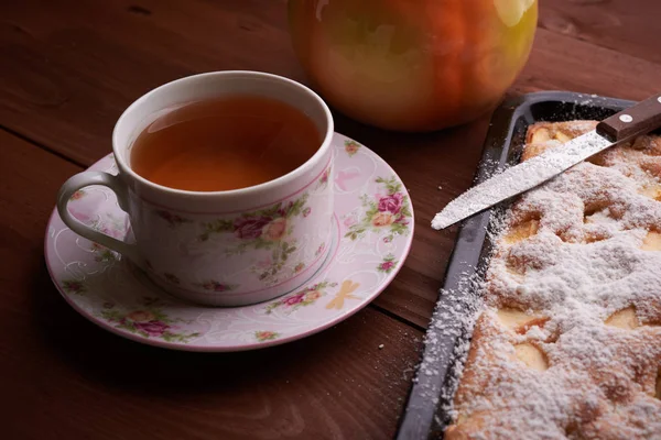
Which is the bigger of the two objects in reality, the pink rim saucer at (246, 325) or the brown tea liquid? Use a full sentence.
Out of the pink rim saucer at (246, 325) and the brown tea liquid, the one that is bigger in person is the pink rim saucer.
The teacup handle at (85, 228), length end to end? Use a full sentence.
The physical length of the teacup handle at (85, 228) comes to roughly 4.5 cm.
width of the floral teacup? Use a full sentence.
To grasp the floral teacup, the gripper must open about 9.0 cm.
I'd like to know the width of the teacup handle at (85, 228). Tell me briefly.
The teacup handle at (85, 228) is approximately 2.6 cm in width.
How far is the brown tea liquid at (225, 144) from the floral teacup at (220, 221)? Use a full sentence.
distance from the brown tea liquid at (225, 144) to the floral teacup at (220, 221) is roughly 6.0 cm
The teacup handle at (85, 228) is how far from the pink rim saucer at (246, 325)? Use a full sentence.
Going straight from the pink rim saucer at (246, 325) to the teacup handle at (85, 228) covers 7.8 cm.
